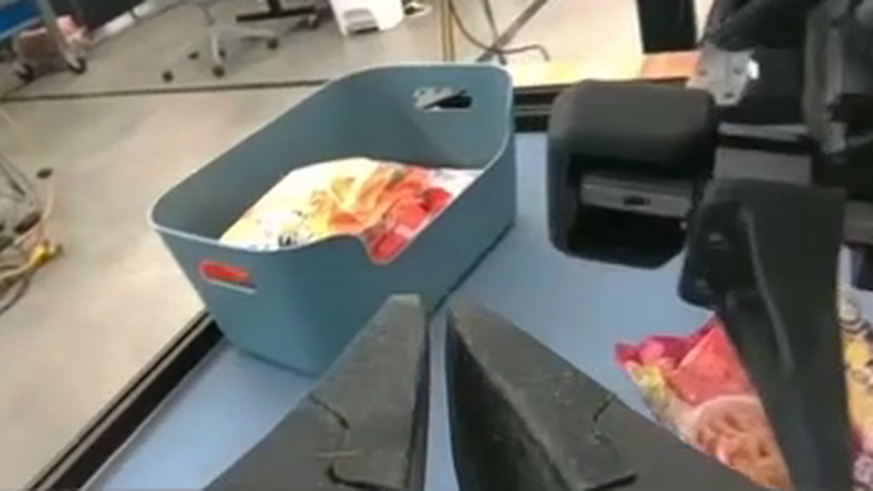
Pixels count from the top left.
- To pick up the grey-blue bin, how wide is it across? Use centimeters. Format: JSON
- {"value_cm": 28.0}
